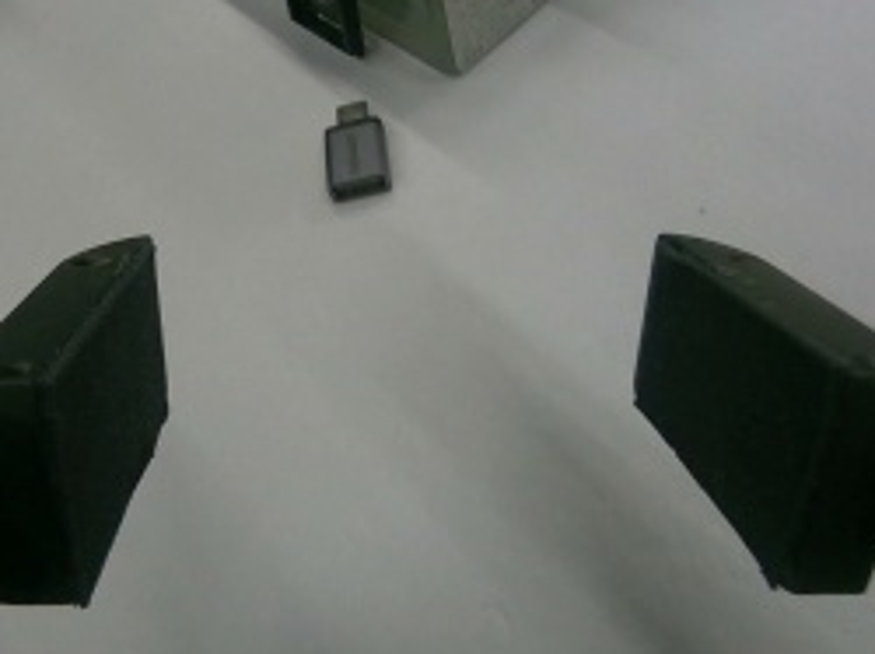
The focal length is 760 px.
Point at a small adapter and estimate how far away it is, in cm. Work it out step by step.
Location: (355, 159)
Opposite edges: (328, 153), (387, 149)
Size in pixels = √((387 − 328)² + (153 − 149)²) = 59 px
Real size ≈ 1.4 cm
Depth = focal length × real size ÷ size in pixels = 760 × 1.4 ÷ 59 = 18.0 cm
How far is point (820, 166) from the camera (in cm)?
15.2
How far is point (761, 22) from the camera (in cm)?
17.4
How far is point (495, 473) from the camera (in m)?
0.141
